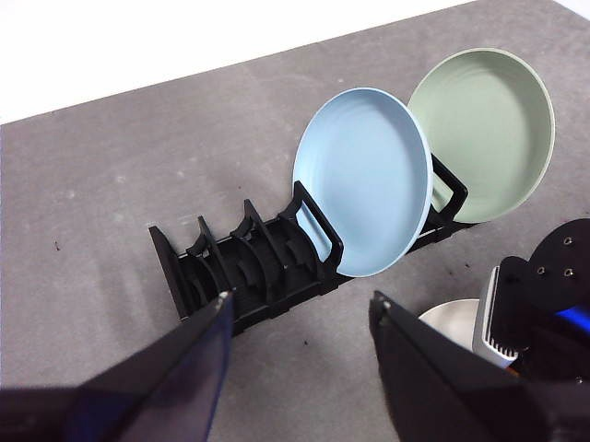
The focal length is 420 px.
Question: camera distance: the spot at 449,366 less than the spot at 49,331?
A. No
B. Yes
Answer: B.

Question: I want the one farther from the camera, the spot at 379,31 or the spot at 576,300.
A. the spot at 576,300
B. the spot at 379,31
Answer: B.

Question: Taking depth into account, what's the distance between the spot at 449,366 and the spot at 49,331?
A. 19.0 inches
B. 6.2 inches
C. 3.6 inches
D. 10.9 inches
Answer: A.

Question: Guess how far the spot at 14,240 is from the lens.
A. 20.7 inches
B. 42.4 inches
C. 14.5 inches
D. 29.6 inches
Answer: A.

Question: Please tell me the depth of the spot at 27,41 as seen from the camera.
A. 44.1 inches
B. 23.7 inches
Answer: B.

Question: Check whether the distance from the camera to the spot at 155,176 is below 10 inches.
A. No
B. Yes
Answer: A.

